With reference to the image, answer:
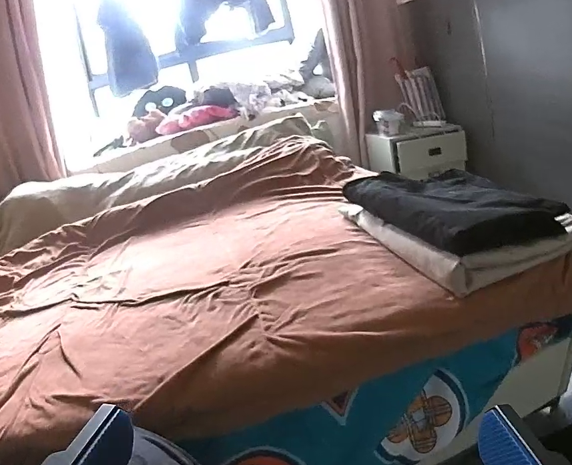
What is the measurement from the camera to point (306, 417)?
50.9 cm

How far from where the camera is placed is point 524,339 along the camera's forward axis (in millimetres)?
583

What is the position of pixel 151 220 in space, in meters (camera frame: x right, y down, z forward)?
(-0.414, -0.043, 1.234)

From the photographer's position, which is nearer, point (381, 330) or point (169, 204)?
point (381, 330)

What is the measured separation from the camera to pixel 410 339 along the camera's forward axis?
0.520 m

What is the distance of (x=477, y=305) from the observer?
21.39 inches

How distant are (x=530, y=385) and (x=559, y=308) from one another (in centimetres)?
15.9

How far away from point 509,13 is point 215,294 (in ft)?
5.822

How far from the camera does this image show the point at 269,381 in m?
0.486

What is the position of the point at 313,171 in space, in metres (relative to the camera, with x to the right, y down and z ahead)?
(0.083, -0.190, 1.282)

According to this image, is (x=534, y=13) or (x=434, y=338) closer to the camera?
(x=434, y=338)

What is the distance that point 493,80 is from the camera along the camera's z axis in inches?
69.28

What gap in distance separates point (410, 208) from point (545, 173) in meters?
1.381

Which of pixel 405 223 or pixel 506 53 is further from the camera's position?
pixel 506 53

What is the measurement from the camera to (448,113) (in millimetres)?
2201

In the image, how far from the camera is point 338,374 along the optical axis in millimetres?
502

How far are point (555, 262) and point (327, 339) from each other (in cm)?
41.2
